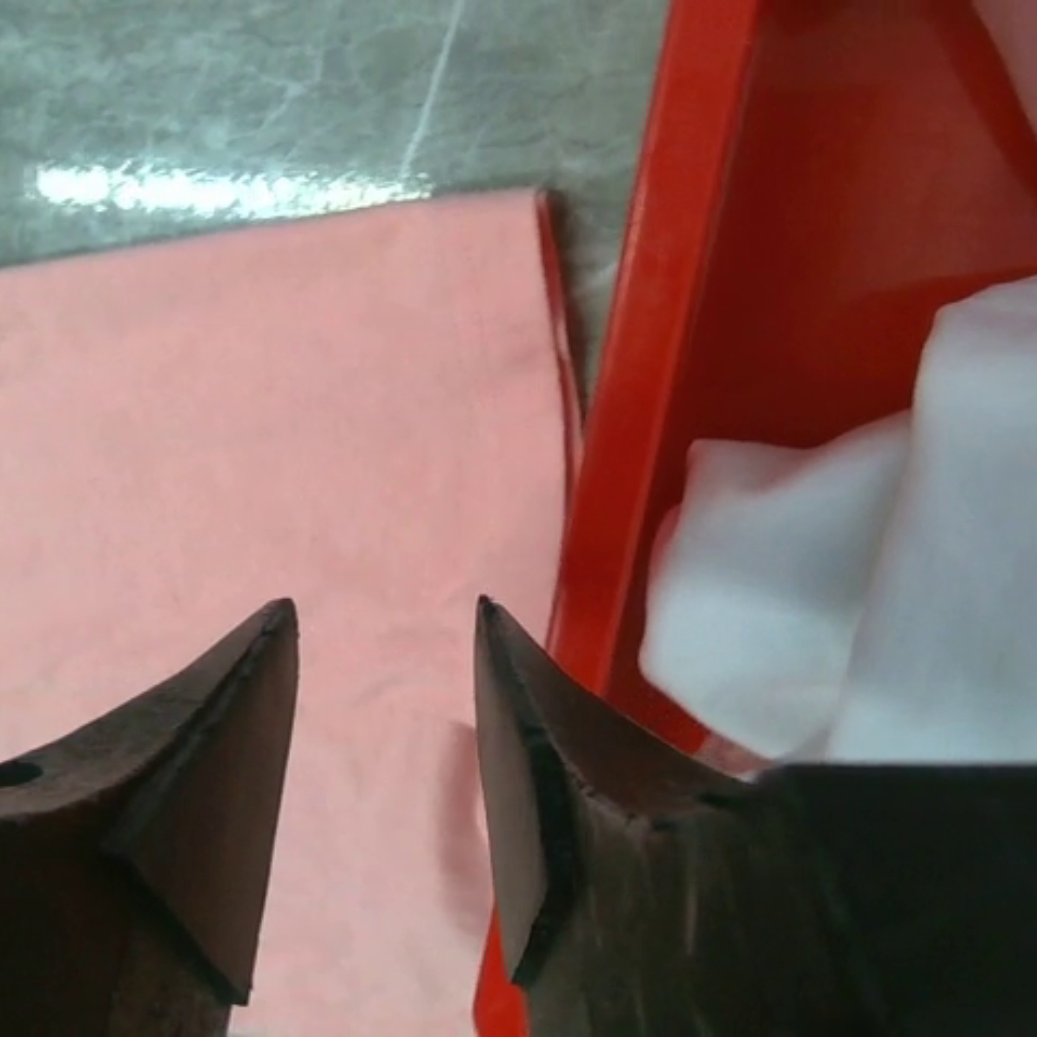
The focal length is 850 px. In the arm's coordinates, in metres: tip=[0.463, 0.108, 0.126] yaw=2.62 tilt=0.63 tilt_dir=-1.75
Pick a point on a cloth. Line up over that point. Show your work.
Cloth: at (3, 491)
Going straight down, the gripper lands at: (484, 477)
Offset right in the picture ≈ -0.164 m
Offset up in the picture ≈ -0.014 m
Picture right, in the arm's axes = (cos(yaw), sin(yaw)) = (cos(2.62), sin(2.62)) = (-0.867, 0.498)
Picture up, in the arm's axes = (-sin(yaw), cos(yaw)) = (-0.498, -0.867)
Move = offset right · picture right + offset up · picture up = -0.164 · (-0.867, 0.498) + (-0.014) · (-0.498, -0.867) = (0.149, -0.070) m
Goal = tip + move = (0.463, 0.108) + (0.149, -0.070) = (0.612, 0.038) m
Distance to move = √(0.149² + (-0.070)²) = 0.165 m
Lined up before moving (within 0.02 m)? 0.165 ≥ 0.02, so no
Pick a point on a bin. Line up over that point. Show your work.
Bin: at (843, 171)
Going straight down, the gripper lands at: (484, 477)
Offset right in the picture ≈ 0.086 m
Offset up in the picture ≈ 0.081 m
Picture right, in the arm's axes = (cos(yaw), sin(yaw)) = (cos(2.62), sin(2.62)) = (-0.867, 0.498)
Picture up, in the arm's axes = (-sin(yaw), cos(yaw)) = (-0.498, -0.867)
Move = offset right · picture right + offset up · picture up = 0.086 · (-0.867, 0.498) + 0.081 · (-0.498, -0.867) = (-0.115, -0.027) m
Goal = tip + move = (0.463, 0.108) + (-0.115, -0.027) = (0.348, 0.081) m
Distance to move = √((-0.115)² + (-0.027)²) = 0.118 m
Lined up before moving (within 0.02 m)? 0.118 ≥ 0.02, so no
